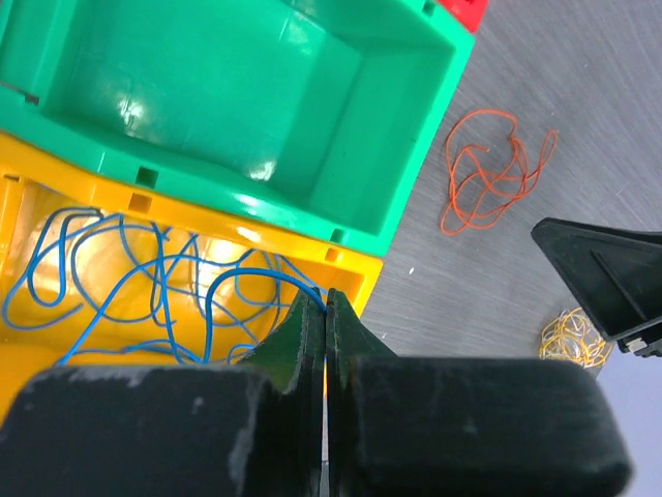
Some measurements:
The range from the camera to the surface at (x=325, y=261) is 19.5cm.
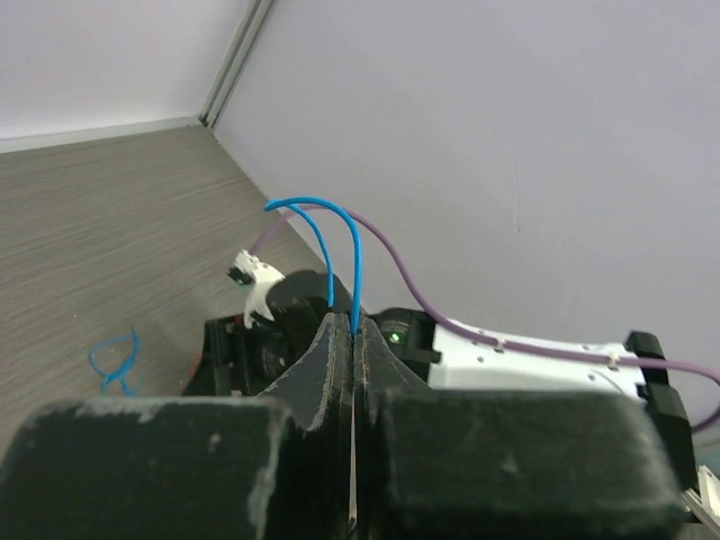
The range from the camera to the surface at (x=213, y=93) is 89.6cm.
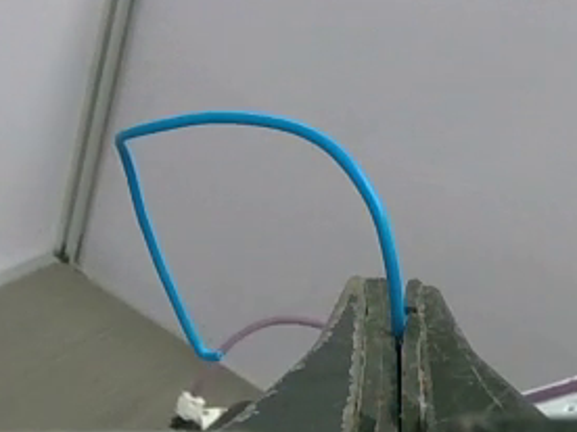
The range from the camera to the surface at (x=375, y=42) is 89.6cm.
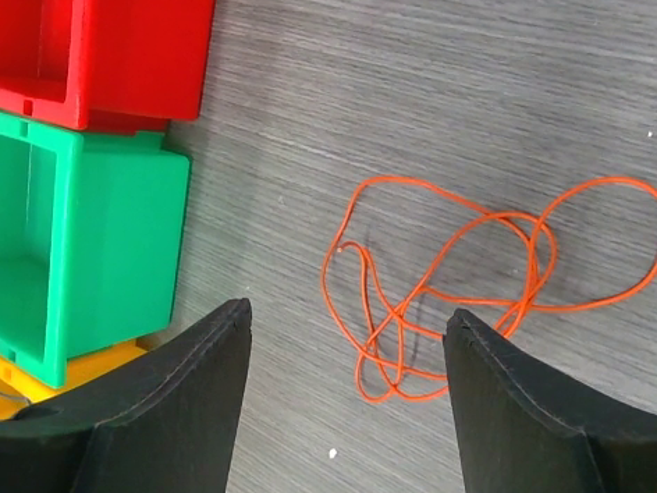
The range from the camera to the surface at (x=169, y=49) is 26.6cm.
